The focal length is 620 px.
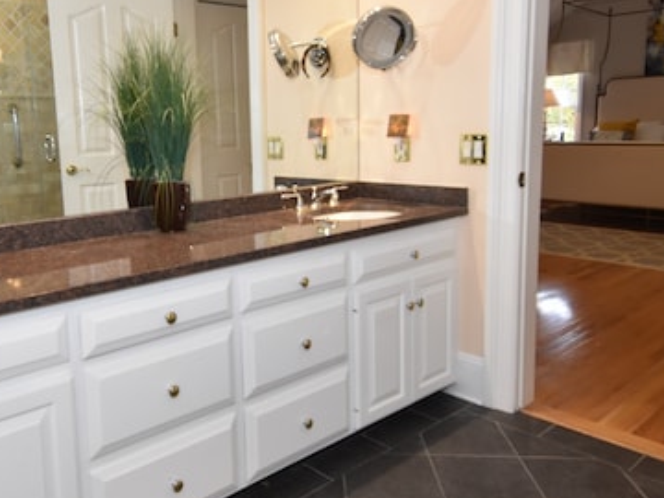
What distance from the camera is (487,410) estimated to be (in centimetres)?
262

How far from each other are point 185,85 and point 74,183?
0.52 metres

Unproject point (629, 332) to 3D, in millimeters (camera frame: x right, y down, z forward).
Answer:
(1497, 418, 3495)

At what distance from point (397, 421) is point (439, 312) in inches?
17.7

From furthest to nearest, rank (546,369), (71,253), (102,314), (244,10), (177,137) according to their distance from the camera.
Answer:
(546,369) > (244,10) > (177,137) > (71,253) > (102,314)

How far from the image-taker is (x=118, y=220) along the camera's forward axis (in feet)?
6.59

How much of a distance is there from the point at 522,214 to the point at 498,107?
0.41 meters

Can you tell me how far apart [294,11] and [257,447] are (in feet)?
5.84

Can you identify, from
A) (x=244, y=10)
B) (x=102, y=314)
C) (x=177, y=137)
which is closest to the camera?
(x=102, y=314)

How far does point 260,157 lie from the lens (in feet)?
8.52

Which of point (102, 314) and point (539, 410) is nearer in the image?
point (102, 314)

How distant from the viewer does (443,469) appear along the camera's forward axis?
219cm

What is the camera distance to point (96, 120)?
1.95 meters

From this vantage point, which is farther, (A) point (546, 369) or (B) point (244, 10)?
(A) point (546, 369)

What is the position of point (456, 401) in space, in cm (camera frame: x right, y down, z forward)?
(49, 62, 270)

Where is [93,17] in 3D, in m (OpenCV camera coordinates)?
(-0.78, -0.76, 1.91)

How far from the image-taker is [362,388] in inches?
86.0

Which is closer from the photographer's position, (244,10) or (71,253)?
(71,253)

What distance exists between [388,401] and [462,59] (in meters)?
1.32

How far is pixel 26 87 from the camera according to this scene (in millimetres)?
1776

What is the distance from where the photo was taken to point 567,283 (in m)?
4.43

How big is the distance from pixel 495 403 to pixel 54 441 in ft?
5.87

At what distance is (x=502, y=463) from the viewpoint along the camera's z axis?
7.36ft
